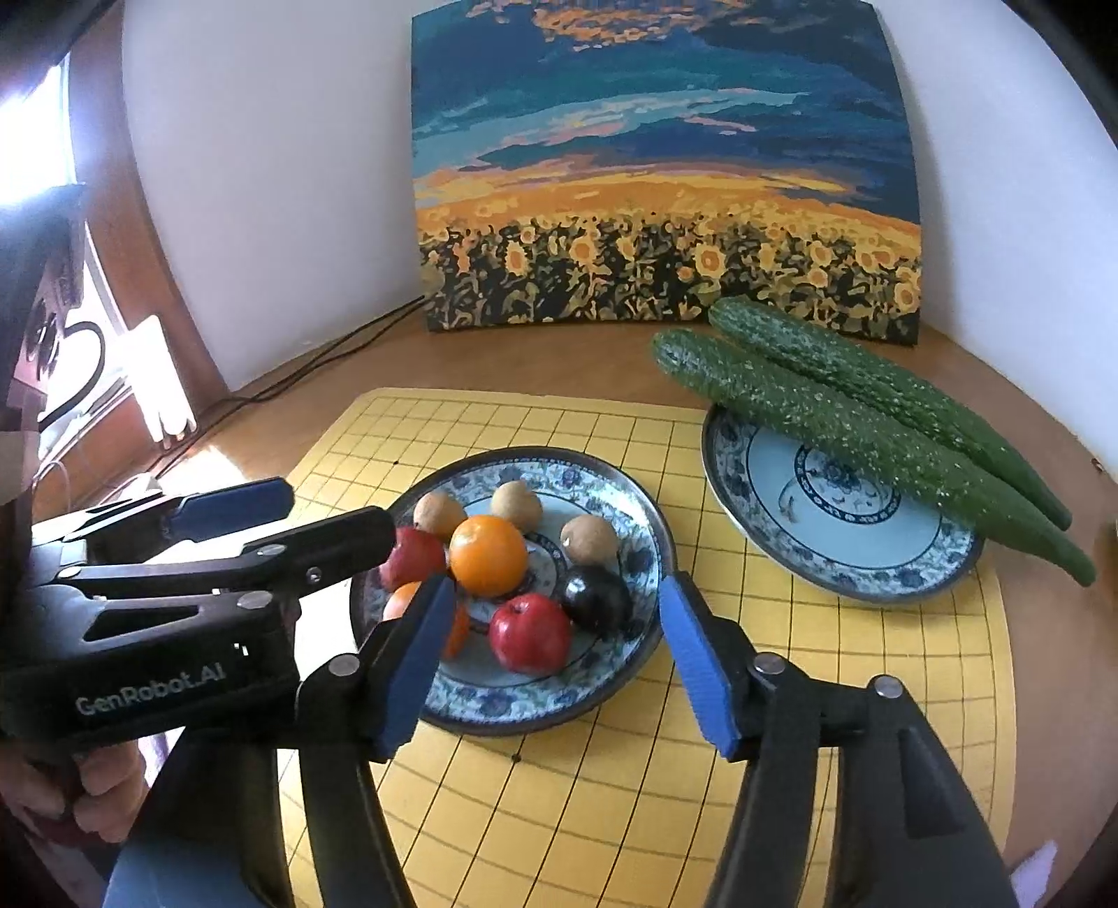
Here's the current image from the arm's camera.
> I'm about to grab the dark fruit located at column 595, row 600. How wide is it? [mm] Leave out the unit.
29
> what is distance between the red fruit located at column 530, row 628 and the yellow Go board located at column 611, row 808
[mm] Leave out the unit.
74
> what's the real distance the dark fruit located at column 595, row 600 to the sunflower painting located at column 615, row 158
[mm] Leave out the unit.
348
